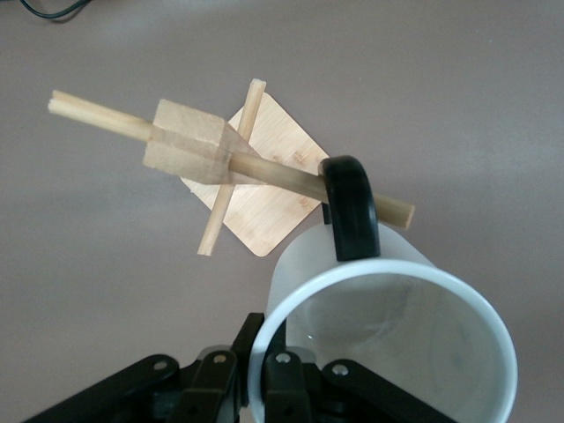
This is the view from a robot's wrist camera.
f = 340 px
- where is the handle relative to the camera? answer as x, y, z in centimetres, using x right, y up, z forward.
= (2.3, 0.2, 12.1)
